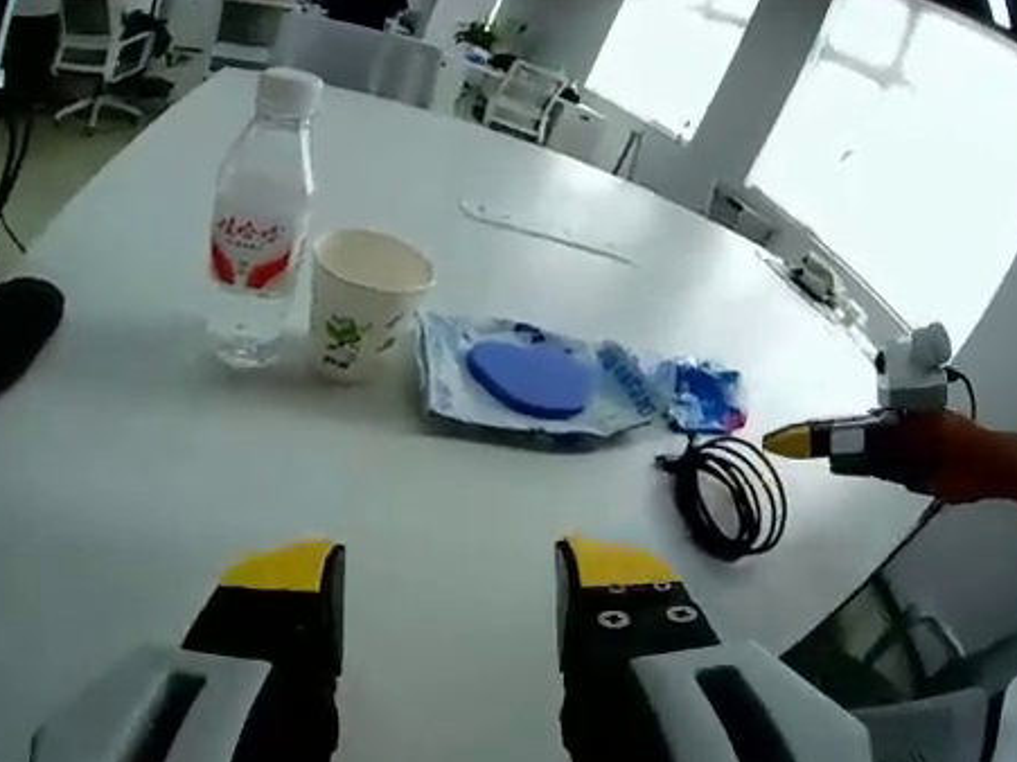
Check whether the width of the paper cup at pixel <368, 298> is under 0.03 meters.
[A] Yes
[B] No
B
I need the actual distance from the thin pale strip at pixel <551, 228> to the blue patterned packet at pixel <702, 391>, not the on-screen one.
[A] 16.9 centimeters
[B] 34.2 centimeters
B
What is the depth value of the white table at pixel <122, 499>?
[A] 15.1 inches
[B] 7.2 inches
B
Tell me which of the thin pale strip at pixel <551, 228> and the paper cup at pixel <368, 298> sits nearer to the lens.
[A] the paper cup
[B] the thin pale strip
A
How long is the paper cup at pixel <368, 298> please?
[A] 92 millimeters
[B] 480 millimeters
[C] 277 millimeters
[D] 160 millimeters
A
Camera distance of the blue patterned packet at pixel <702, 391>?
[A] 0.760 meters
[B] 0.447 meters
B
